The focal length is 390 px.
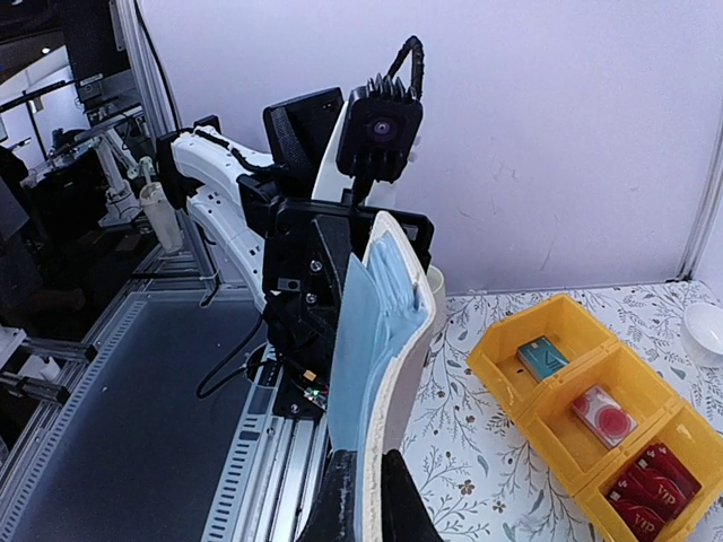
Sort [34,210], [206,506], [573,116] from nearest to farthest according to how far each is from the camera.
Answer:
[206,506]
[573,116]
[34,210]

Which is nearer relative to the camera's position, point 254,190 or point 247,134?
point 254,190

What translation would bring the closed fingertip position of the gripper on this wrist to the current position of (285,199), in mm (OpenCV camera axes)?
(-46, -92, 122)

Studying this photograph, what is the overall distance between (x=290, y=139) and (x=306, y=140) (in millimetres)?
12

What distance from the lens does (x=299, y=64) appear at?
0.52 meters

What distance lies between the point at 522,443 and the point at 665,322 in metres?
0.37

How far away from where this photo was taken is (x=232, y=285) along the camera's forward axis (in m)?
0.77

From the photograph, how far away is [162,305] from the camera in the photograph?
74.9 cm

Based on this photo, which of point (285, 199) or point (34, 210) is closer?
point (285, 199)

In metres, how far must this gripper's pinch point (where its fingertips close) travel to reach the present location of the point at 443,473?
0.38

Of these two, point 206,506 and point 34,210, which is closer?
point 206,506

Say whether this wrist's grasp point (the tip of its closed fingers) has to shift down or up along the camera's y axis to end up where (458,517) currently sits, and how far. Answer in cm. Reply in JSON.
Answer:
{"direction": "down", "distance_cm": 22.5}

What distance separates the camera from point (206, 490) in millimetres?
411

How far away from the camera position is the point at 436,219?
2.165 ft

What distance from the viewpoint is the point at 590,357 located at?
0.42m

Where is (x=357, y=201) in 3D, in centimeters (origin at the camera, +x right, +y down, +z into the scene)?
(-0.3, -3.9, 22.2)

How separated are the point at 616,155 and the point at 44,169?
3.88 metres

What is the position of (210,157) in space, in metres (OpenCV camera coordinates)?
(-0.172, -0.126, 0.400)

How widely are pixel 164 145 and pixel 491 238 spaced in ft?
1.81

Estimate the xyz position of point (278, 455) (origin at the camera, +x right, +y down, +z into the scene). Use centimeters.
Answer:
(-11.0, 24.1, 45.2)

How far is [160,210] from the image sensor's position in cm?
84.7

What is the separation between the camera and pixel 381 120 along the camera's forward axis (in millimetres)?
174

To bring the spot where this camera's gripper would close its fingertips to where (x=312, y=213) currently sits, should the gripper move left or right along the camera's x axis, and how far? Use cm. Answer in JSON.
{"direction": "left", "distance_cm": 2.9}

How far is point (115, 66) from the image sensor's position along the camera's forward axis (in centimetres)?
60.4

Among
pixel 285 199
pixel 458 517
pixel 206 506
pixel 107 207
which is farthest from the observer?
pixel 107 207

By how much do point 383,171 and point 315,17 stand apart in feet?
1.42

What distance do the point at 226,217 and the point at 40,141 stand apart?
11.801 ft
